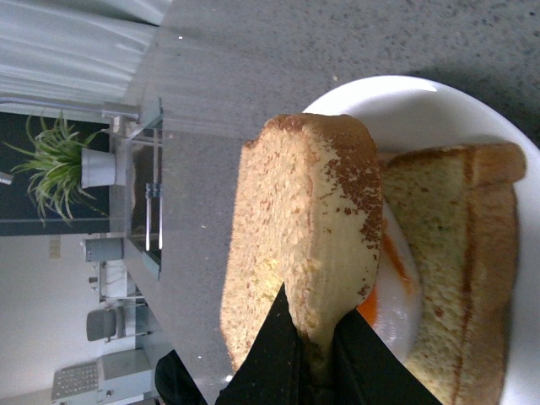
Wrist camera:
> Determine whether point (266, 381) is located at a distance greater than 4cm from the camera. Answer yes or no.
yes
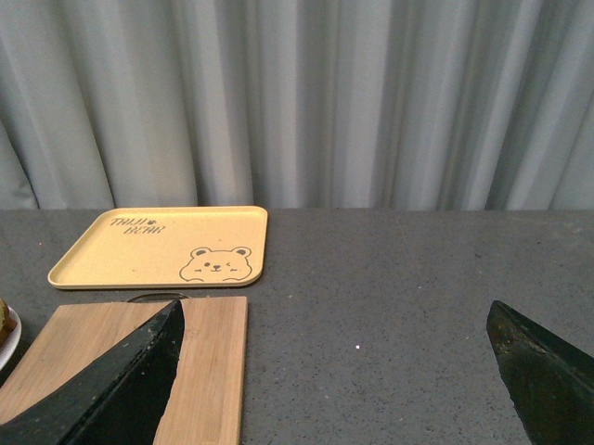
> Determine whether point (19, 209) is located at a distance greater than 100cm from the camera. Answer yes or no.
no
